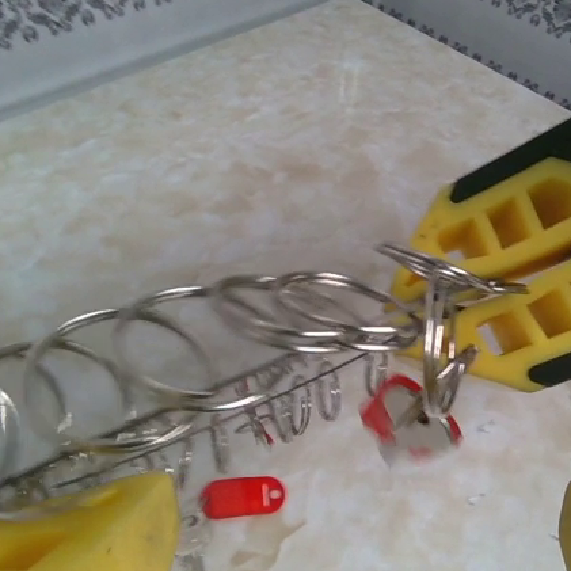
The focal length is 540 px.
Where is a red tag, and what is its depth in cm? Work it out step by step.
Position in the image: (233, 497)
Endpoints: (201, 501), (283, 492)
Size in the image = √((283 − 201)² + (501 − 492)²) = 82 px
Real size ≈ 4.6 cm
Distance = focal length × real size ÷ size in the image = 540 × 4.6 ÷ 82 = 30.3 cm
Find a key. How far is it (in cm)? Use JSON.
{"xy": [194, 535], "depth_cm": 29.2}
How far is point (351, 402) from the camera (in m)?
0.359
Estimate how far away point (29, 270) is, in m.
0.382
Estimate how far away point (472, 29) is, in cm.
74.5
